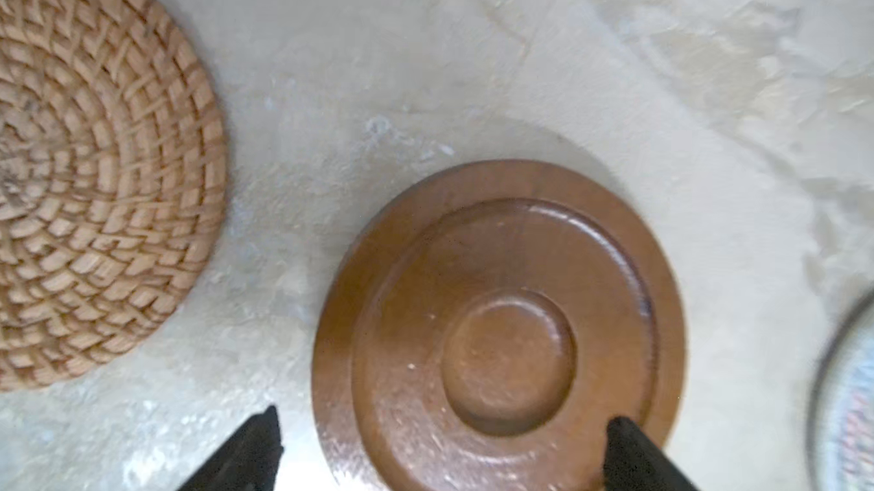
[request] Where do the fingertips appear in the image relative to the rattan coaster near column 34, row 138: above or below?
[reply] below
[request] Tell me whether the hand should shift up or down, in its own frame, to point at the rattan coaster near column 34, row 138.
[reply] up
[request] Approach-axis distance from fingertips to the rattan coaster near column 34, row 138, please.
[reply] around 4.2 centimetres
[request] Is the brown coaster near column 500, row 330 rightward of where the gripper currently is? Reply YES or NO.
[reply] YES
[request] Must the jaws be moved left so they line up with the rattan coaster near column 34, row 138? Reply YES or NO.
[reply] YES
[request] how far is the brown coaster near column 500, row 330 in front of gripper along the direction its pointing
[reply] around 3.5 centimetres
